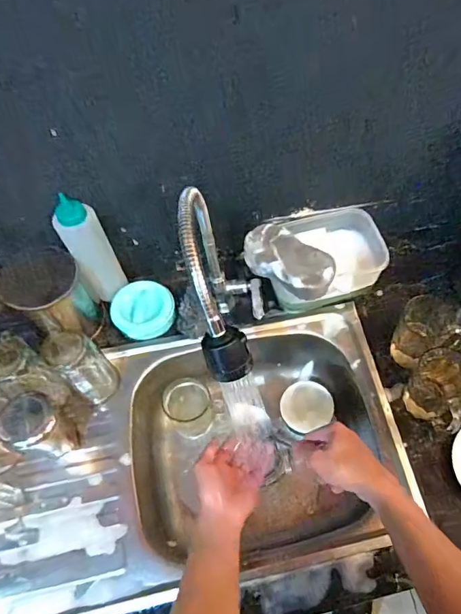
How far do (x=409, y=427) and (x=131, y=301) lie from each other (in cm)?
50.2

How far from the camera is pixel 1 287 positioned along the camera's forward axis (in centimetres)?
80.4

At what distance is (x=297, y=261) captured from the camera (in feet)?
2.21

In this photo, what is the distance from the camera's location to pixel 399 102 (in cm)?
70.4

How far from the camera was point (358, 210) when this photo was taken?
30.66 inches

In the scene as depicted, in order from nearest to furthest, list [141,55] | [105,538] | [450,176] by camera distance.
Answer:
[105,538] → [141,55] → [450,176]

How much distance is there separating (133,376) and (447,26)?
2.286 ft

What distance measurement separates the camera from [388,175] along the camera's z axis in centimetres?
76.1

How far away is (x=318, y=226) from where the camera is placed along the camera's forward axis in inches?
31.12

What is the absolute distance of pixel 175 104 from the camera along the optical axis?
0.69 metres

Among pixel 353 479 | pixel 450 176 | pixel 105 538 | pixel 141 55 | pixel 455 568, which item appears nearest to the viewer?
pixel 455 568

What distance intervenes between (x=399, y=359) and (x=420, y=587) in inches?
14.24

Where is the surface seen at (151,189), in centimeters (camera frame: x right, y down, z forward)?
(-11.7, -17.5, 73.7)

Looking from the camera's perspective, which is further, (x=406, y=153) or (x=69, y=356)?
(x=406, y=153)

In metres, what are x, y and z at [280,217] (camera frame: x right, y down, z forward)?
(0.090, -0.149, 0.781)

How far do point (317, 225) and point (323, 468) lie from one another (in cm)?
46.2

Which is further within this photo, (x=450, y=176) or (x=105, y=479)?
(x=450, y=176)

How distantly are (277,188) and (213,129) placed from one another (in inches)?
5.24

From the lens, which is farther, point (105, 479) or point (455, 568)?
point (105, 479)

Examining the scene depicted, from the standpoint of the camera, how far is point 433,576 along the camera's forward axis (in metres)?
0.37

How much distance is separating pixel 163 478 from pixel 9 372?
0.28 meters

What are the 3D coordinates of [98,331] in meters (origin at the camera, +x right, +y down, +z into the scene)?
(-0.221, 0.048, 0.788)

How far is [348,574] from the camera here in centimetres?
52.3
